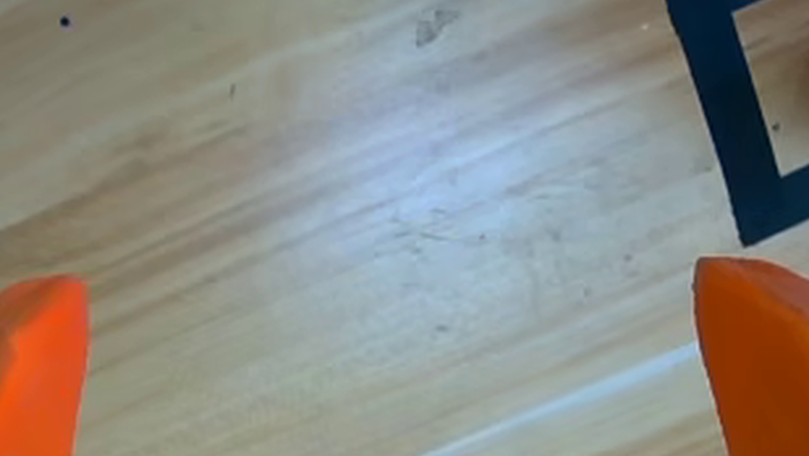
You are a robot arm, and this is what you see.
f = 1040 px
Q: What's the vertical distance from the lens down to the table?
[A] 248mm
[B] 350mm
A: B
